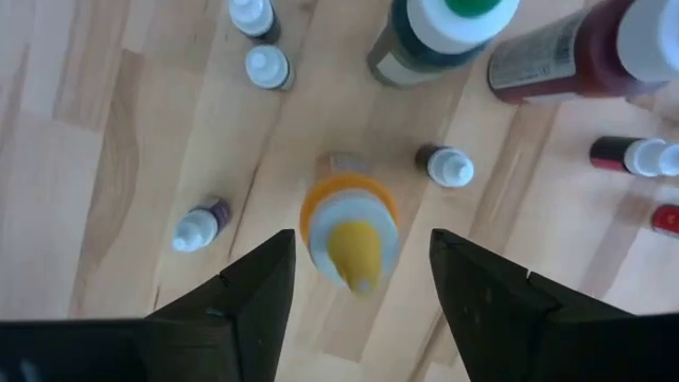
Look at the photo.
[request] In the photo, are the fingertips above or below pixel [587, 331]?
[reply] Above
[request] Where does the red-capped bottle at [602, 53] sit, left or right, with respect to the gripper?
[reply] right
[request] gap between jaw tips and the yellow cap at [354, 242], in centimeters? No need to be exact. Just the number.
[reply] 2
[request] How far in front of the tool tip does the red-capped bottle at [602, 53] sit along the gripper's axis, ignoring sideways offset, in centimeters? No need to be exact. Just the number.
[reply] 2
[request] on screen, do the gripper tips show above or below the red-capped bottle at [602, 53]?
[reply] Below
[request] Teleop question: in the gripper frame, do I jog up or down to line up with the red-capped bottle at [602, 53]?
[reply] up
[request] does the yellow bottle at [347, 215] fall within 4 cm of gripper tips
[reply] Yes
